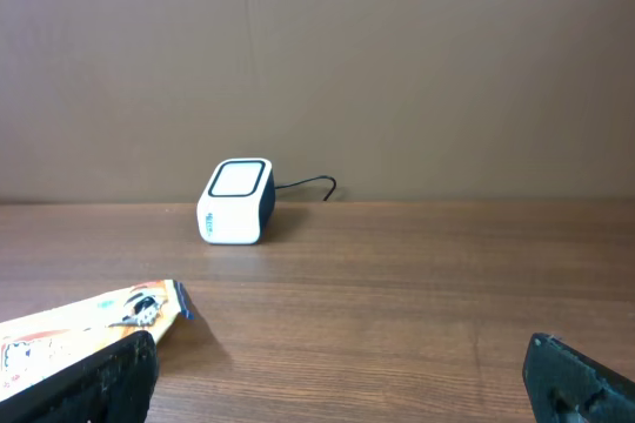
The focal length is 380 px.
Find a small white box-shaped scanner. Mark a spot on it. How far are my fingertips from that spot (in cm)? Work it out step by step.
Where the fingertips would meet: pixel (340, 350), depth ≈ 9.5 cm
Small white box-shaped scanner: pixel (235, 203), depth ≈ 51.1 cm
Ahead = object depth - fingertip depth = 51.1 - 9.5 = 41.6 cm
Right of the fingertips ≈ -14.1 cm
Down from the fingertips ≈ -4.3 cm
Total distance = √(ahead² + right² + down²) = √(41.6² + (-14.1)² + (-4.3)²) = 44.1 cm
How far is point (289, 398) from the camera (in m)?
0.299
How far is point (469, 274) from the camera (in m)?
0.429
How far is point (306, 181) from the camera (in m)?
0.647
